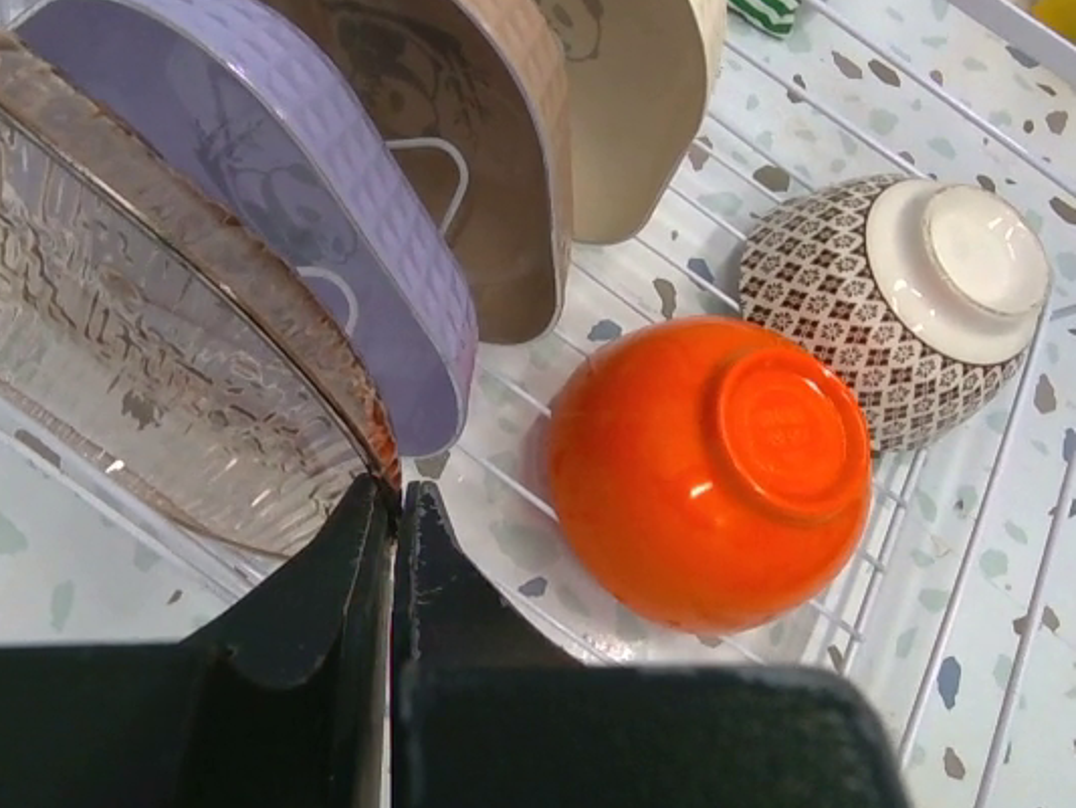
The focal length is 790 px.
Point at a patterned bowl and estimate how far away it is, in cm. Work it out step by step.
Location: (895, 289)
Endpoints: (814, 196), (1000, 385)
Size in the image = √((1000 − 814)² + (385 − 196)²) = 265 px
Actual size ≈ 9.5 cm
Distance = focal length × actual size / size in the image = 790 × 9.5 / 265 = 28.3 cm
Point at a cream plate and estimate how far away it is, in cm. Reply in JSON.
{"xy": [612, 29], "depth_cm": 24.6}
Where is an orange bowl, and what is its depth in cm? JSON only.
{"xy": [713, 473], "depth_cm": 22.9}
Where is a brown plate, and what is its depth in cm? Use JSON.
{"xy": [410, 69], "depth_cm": 23.6}
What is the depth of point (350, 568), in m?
0.099
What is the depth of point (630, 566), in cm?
24.7
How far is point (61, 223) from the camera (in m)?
0.136
